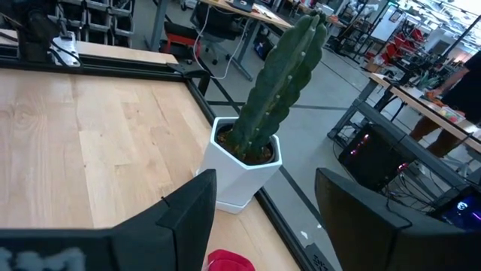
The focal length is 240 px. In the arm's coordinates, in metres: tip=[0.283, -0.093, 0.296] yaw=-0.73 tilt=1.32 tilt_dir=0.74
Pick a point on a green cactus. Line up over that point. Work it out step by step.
Green cactus: pixel (293, 59)
Where the gripper would land: below the picture
Gap right in the picture ≈ 0.065 m
Gap up in the picture ≈ 0.246 m
Picture right, in the arm's axes = (cos(yaw), sin(yaw)) = (cos(-0.73), sin(-0.73)) = (0.745, -0.667)
Picture up, in the arm's axes = (-sin(yaw), cos(yaw)) = (0.667, 0.745)
Move = gap right * picture right + gap up * picture up = 0.065 * (0.745, -0.667) + 0.246 * (0.667, 0.745) = (0.213, 0.140) m
New position = tip + move = (0.283, -0.093) + (0.213, 0.140) = (0.496, 0.047) m
Distance to move = sqrt(0.213^2 + 0.140^2) = 0.255 m
Lined up before the move (within 0.02 m)? 0.255 >= 0.02, so no
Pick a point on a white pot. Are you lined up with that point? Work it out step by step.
White pot: pixel (243, 178)
Where the gripper would land: below the picture
Gap right in the picture ≈ 0.067 m
Gap up in the picture ≈ 0.202 m
Picture right, in the arm's axes = (cos(yaw), sin(yaw)) = (cos(-0.73), sin(-0.73)) = (0.745, -0.667)
Picture up, in the arm's axes = (-sin(yaw), cos(yaw)) = (0.667, 0.745)
Move = gap right * picture right + gap up * picture up = 0.067 * (0.745, -0.667) + 0.202 * (0.667, 0.745) = (0.185, 0.106) m
New position = tip + move = (0.283, -0.093) + (0.185, 0.106) = (0.468, 0.013) m
Distance to move = sqrt(0.185^2 + 0.106^2) = 0.213 m
Lined up (within 0.02 m)? 0.213 >= 0.02, so no
